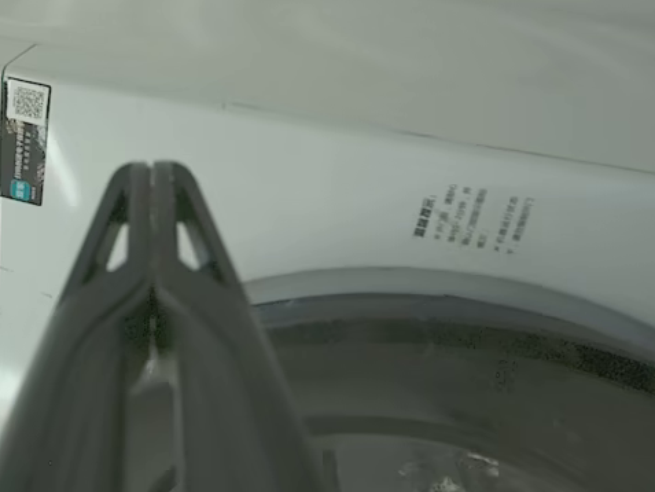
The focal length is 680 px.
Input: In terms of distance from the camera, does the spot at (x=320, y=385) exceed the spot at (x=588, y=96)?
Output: no
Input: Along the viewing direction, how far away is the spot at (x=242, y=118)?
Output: 31 centimeters
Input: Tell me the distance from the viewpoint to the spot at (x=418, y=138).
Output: 33 centimeters
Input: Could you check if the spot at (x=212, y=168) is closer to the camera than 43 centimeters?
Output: yes
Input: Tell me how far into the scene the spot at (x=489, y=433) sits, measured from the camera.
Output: 37 centimeters
